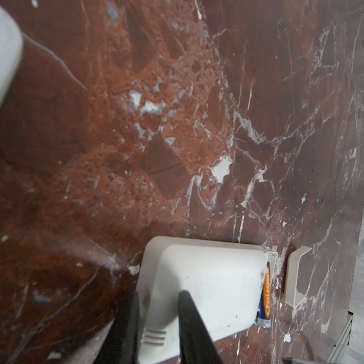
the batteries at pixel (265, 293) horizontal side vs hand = right
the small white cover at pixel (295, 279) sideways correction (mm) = right by 139
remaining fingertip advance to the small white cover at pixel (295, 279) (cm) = 8.4
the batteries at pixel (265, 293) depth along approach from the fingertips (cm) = 3.9
